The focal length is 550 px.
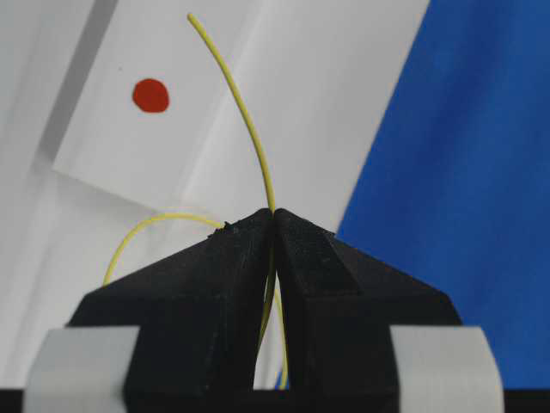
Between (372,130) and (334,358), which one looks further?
(372,130)

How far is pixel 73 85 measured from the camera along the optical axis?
25.9 centimetres

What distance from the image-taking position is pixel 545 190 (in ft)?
1.03

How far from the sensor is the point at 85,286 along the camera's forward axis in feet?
0.88

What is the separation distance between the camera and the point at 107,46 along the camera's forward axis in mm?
243

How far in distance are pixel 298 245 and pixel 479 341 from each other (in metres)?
0.05

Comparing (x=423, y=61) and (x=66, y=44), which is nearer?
(x=66, y=44)

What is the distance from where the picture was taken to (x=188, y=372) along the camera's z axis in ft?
0.21

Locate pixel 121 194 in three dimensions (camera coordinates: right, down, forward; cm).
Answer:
(-6.6, -0.4, 25.1)

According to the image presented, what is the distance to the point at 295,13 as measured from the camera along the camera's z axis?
0.889ft

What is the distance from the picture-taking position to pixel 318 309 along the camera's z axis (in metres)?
0.07

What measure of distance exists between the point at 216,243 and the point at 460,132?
22.7 centimetres

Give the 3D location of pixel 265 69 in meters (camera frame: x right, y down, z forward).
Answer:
(0.000, -0.067, 0.272)

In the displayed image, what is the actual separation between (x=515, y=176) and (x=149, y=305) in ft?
0.93

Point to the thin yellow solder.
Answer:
(247,120)

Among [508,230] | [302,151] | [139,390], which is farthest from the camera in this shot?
[508,230]

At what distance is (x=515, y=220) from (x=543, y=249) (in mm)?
26

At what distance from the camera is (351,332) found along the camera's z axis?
7.1 cm
